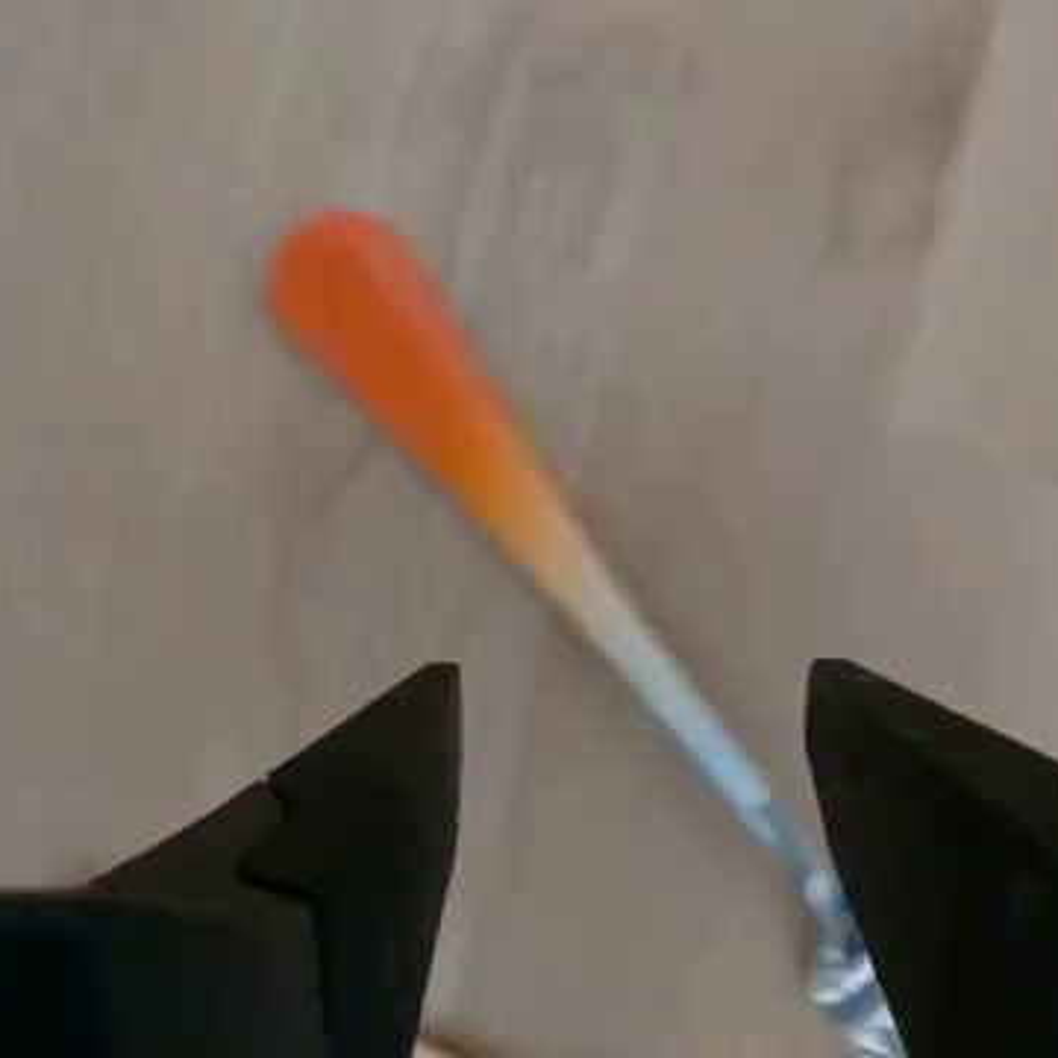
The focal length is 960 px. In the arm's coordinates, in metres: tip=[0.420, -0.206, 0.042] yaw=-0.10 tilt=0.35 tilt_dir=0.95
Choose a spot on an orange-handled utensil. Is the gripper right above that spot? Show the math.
Orange-handled utensil: pixel (448, 398)
Spot straight below the gripper: (559, 637)
Gap right in the image ≈ -0.018 m
Gap up in the image ≈ 0.037 m
Image right, in the arm's axes = (cos(yaw), sin(yaw)) = (cos(-0.10), sin(-0.10)) = (0.995, -0.100)
Image up, in the arm's axes = (-sin(yaw), cos(yaw)) = (0.100, 0.995)
Move = gap right × image right + gap up × image up = -0.018 × (0.995, -0.100) + 0.037 × (0.100, 0.995) = (-0.014, 0.039) m
New position = tip + move = (0.420, -0.206) + (-0.014, 0.039) = (0.406, -0.167) m
Length of the move = √((-0.014)² + 0.039²) = 0.041 m
Lined up (within 0.02 m)? 0.041 ≥ 0.02, so no
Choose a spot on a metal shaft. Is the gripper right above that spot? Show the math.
Metal shaft: pixel (689, 747)
Spot straight below the gripper: (559, 637)
Gap right in the image ≈ 0.022 m
Gap up in the image ≈ -0.019 m
Image right, in the arm's axes = (cos(yaw), sin(yaw)) = (cos(-0.10), sin(-0.10)) = (0.995, -0.100)
Image up, in the arm's axes = (-sin(yaw), cos(yaw)) = (0.100, 0.995)
Move = gap right × image right + gap up × image up = 0.022 × (0.995, -0.100) + (-0.019) × (0.100, 0.995) = (0.020, -0.021) m
New position = tip + move = (0.420, -0.206) + (0.020, -0.021) = (0.440, -0.227) m
Length of the move = √(0.020² + (-0.021)²) = 0.029 m
Lined up (within 0.02 m)? 0.029 ≥ 0.02, so no
